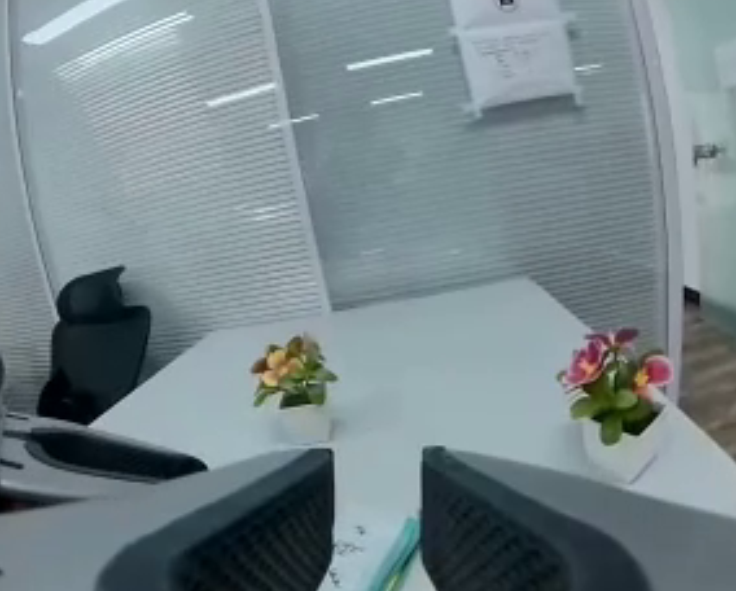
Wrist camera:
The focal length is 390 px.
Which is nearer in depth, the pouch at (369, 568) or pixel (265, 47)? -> The pouch at (369, 568)
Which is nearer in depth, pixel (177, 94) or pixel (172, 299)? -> Pixel (177, 94)
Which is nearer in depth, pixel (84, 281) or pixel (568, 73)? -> Pixel (568, 73)
